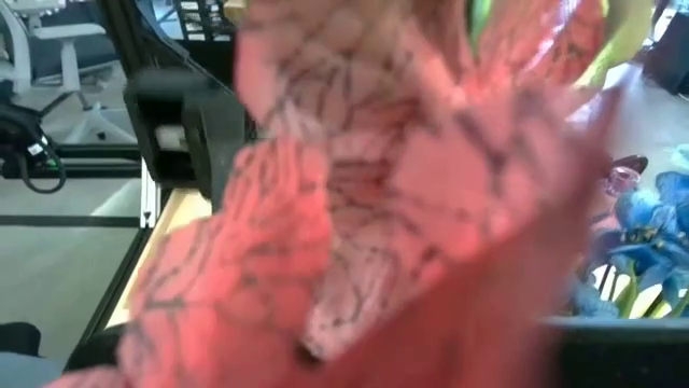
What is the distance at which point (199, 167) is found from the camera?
15.7cm

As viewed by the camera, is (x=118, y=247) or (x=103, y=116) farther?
(x=103, y=116)

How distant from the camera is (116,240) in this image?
4.936 ft

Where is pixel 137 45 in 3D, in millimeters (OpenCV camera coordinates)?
(-257, -179, 432)

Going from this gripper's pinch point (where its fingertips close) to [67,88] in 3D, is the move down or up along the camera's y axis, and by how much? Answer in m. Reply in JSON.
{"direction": "up", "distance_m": 0.492}

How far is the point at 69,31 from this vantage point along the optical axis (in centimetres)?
154.5

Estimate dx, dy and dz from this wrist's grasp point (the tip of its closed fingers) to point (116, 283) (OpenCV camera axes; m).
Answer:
(-0.284, 0.095, 0.309)

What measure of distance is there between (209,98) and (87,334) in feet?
1.219

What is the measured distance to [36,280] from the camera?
1.332 m

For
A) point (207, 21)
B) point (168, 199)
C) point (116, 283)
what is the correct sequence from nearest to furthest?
point (116, 283) < point (168, 199) < point (207, 21)

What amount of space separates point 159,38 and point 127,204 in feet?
4.933

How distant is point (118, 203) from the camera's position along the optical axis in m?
1.677

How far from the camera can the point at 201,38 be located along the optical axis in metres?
1.457

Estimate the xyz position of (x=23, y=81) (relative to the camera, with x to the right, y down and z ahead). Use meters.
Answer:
(-1.447, -0.488, 1.565)

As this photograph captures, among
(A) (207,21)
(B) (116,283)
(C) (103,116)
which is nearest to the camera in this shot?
(B) (116,283)

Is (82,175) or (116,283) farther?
(82,175)

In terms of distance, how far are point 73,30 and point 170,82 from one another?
1918 mm

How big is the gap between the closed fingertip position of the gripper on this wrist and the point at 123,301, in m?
0.410

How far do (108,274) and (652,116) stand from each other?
10.635ft

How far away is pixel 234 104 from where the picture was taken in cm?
14.3

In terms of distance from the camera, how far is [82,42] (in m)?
1.584

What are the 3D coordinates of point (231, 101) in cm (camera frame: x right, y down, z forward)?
(-4.5, -3.6, 14.3)

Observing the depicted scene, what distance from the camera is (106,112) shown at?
211.8cm

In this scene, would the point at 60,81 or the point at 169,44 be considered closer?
the point at 169,44

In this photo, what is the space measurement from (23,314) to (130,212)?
54.4cm

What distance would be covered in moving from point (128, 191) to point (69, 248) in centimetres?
37.3
